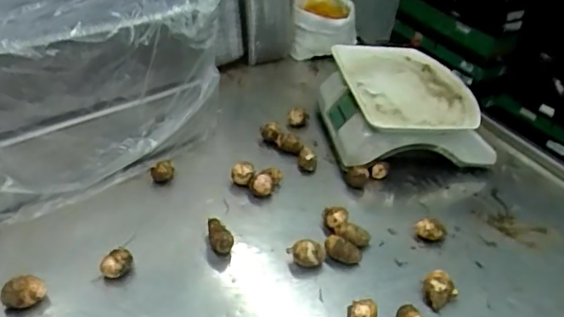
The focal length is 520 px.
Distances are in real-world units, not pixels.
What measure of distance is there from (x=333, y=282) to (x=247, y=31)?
1.891 ft

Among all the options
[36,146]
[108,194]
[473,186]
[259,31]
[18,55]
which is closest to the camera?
[18,55]

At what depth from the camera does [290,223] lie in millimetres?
806

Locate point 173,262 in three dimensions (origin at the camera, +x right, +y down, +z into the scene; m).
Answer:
(-0.151, 0.145, 0.731)

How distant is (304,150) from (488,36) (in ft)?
2.589

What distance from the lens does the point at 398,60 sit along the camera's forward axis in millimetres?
1002

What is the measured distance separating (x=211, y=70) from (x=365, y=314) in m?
0.451

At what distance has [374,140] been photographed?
0.870 metres

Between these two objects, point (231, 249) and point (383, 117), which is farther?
point (383, 117)

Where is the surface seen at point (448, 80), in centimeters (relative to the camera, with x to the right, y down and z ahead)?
(30.1, -14.1, 94.7)

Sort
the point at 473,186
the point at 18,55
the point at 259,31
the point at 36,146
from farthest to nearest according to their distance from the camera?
the point at 259,31, the point at 473,186, the point at 36,146, the point at 18,55

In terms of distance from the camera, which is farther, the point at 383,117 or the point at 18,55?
the point at 383,117

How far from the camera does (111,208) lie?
801 mm

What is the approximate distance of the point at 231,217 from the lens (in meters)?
0.807

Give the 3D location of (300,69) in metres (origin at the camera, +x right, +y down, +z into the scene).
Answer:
(0.041, -0.203, 1.183)

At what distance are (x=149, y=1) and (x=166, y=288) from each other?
409 millimetres

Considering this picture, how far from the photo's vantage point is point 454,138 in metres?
0.870

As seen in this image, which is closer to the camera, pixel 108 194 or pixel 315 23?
pixel 108 194

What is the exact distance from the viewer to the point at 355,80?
931 mm

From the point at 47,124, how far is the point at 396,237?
533 mm

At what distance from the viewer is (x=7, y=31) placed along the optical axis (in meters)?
0.655

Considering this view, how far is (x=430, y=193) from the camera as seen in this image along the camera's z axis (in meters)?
0.926

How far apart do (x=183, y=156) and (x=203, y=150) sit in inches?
1.51
